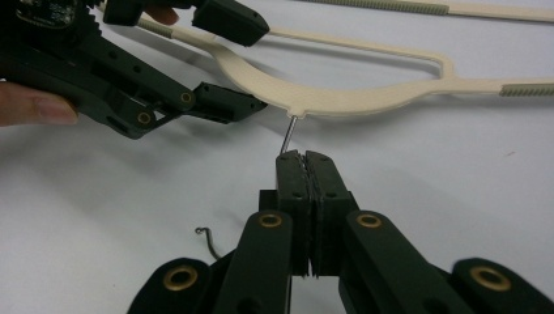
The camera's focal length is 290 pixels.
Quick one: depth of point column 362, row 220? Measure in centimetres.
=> 7.1 centimetres, roughly.
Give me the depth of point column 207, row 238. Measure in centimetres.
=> 14.3 centimetres from the camera.
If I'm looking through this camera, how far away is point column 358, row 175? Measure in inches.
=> Maybe 5.9 inches.
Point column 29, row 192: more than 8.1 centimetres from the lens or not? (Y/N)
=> Y
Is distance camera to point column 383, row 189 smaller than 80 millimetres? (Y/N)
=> N
